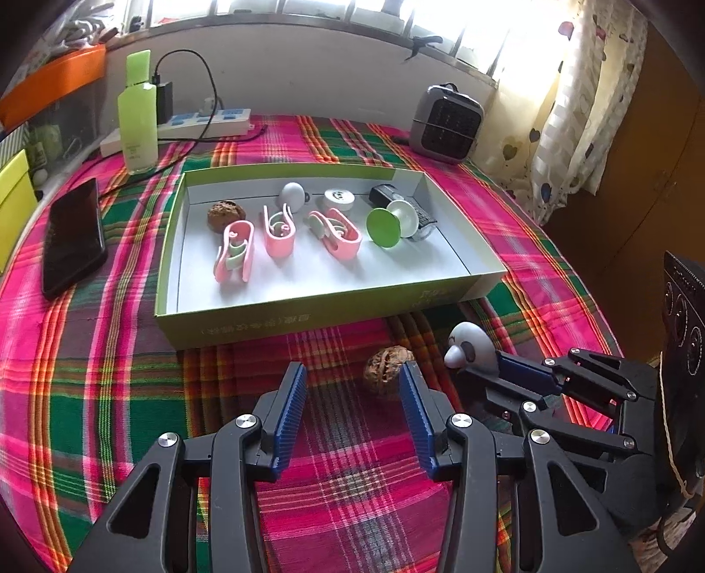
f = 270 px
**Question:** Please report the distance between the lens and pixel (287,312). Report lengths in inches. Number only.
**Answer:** 5.3

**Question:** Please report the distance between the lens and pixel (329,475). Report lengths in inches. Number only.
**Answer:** 4.5

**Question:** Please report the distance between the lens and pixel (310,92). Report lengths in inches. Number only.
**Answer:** 17.6

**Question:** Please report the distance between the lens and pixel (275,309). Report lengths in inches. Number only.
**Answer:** 5.1

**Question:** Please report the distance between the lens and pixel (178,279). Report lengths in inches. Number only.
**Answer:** 6.1

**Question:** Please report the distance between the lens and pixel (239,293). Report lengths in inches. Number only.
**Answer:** 6.4

